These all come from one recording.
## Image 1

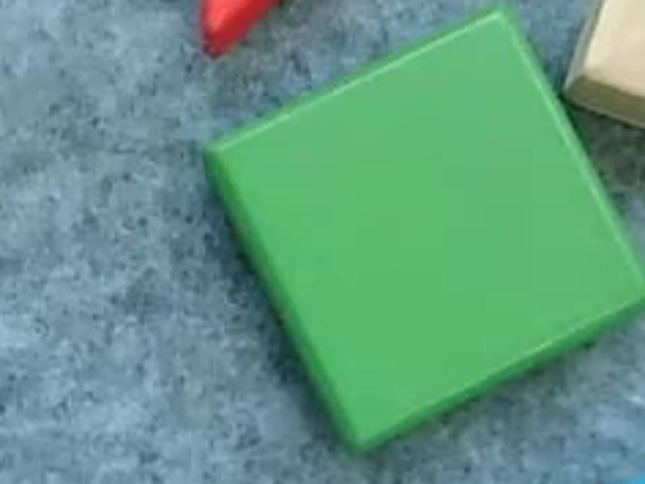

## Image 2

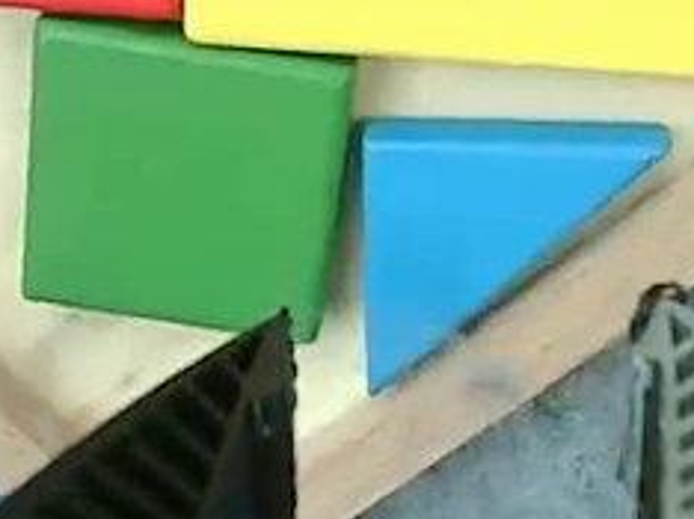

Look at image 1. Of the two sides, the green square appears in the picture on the right.
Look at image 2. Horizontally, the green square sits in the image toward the left.
